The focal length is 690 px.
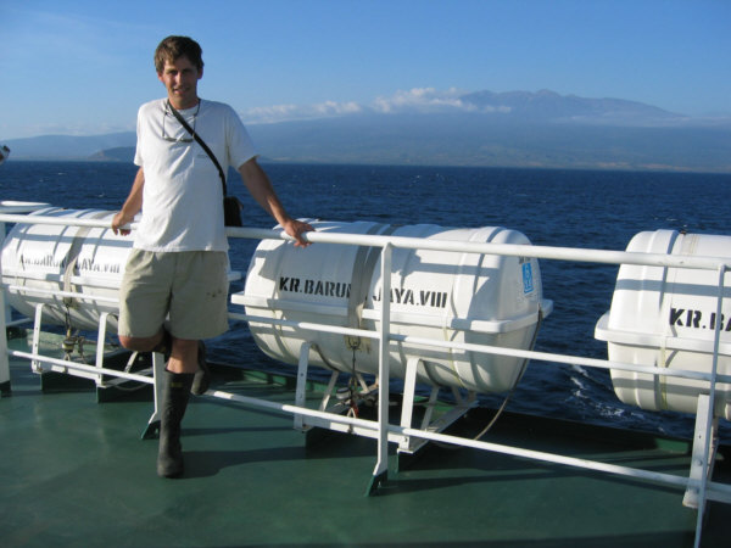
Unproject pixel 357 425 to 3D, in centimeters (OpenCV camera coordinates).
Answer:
(-4, 81, 370)

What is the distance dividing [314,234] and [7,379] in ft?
8.97

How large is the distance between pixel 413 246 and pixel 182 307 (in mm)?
1195

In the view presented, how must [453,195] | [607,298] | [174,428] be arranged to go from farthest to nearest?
[453,195], [607,298], [174,428]

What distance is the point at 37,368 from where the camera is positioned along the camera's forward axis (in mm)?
5066

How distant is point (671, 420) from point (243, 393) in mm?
7552

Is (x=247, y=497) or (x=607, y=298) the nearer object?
(x=247, y=497)

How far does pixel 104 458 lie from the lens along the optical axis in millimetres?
3744

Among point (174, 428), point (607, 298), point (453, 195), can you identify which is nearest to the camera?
point (174, 428)

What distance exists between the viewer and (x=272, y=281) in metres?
4.12

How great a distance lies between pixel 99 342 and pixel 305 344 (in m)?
1.59

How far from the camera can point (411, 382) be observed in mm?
3713

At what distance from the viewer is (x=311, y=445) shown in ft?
13.0

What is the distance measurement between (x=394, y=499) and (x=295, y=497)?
0.48m

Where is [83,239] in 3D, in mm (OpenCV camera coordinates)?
(-2072, -255, 5078)

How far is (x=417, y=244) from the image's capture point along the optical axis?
3.12 meters

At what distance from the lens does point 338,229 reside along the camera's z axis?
13.6ft

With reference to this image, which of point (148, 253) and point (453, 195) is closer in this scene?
point (148, 253)

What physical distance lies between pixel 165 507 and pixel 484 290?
1879 millimetres

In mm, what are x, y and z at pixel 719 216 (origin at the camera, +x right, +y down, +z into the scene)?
(26545, -4340, 51844)

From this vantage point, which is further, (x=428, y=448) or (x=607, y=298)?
(x=607, y=298)

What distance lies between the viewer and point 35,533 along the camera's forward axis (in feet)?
9.68

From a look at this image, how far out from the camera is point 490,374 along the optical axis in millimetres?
3750
